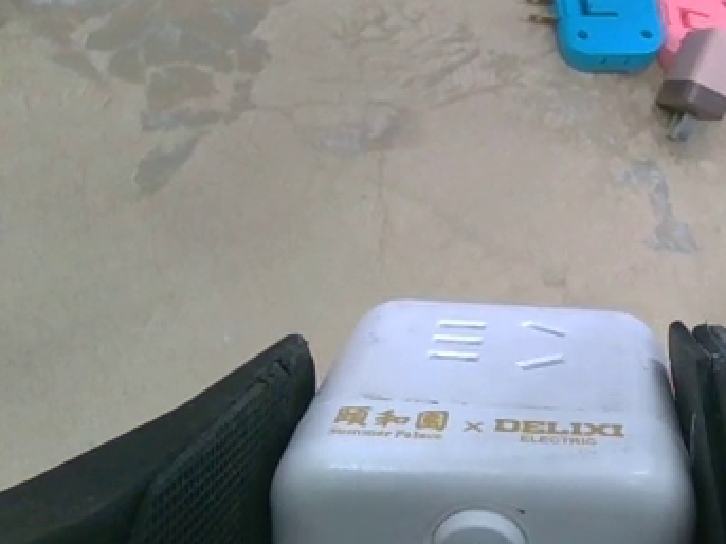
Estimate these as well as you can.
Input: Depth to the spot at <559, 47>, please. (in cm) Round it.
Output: 47 cm.
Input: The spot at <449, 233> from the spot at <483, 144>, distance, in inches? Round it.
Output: 2 in.
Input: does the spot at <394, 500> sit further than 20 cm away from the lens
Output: No.
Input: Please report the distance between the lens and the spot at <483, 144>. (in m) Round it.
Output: 0.43 m.
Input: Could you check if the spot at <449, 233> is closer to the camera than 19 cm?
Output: No.
